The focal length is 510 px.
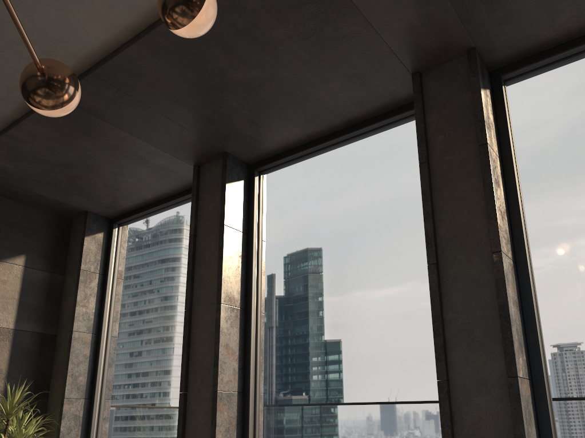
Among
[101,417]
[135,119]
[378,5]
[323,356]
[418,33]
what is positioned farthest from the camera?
[101,417]

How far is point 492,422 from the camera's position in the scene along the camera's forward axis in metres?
2.26

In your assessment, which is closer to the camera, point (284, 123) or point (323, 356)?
point (323, 356)

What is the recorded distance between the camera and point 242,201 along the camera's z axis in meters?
3.99

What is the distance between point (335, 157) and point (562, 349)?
194cm

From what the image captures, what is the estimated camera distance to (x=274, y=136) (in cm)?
378

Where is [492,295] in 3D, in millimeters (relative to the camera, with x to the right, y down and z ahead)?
(978, 374, 2443)

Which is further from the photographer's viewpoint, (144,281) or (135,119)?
(144,281)

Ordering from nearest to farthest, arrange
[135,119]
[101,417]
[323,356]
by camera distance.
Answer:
[323,356] < [135,119] < [101,417]

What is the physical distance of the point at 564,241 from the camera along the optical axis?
8.45ft

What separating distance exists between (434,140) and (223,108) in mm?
1406

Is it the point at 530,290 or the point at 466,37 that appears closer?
the point at 530,290

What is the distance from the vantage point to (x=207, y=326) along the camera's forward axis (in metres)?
3.58

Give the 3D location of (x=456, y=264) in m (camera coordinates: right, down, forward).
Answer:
(0.85, 0.24, 2.61)

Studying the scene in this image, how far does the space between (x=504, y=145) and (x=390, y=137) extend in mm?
783

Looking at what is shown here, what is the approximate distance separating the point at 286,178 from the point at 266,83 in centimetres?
89

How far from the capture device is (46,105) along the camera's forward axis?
1.72m

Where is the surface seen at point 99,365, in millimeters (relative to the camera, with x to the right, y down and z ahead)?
(-1815, 1375, 4649)

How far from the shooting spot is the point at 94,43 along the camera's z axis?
116 inches

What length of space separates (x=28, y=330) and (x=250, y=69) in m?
3.28

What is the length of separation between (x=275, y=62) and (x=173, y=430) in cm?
282

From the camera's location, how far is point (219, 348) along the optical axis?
11.2ft

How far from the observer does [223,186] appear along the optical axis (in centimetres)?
388
